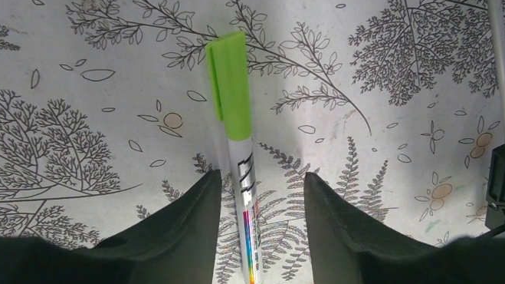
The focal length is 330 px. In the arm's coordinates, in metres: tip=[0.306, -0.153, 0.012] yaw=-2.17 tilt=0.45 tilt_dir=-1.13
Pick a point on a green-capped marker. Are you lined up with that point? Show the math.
Green-capped marker: at (237, 148)
Going straight down, the gripper lands at: (261, 170)
Gap right in the picture ≈ -0.011 m
Gap up in the picture ≈ 0.018 m
Picture right, in the arm's axes = (cos(yaw), sin(yaw)) = (cos(-2.17), sin(-2.17)) = (-0.564, -0.826)
Picture up, in the arm's axes = (-sin(yaw), cos(yaw)) = (0.826, -0.564)
Move = gap right · picture right + gap up · picture up = -0.011 · (-0.564, -0.826) + 0.018 · (0.826, -0.564) = (0.021, -0.001) m
Target = tip + move = (0.306, -0.153) + (0.021, -0.001) = (0.327, -0.154) m
Distance to move = √(0.021² + (-0.001)²) = 0.021 m
Lined up (within 0.02 m)? 0.021 ≥ 0.02, so no
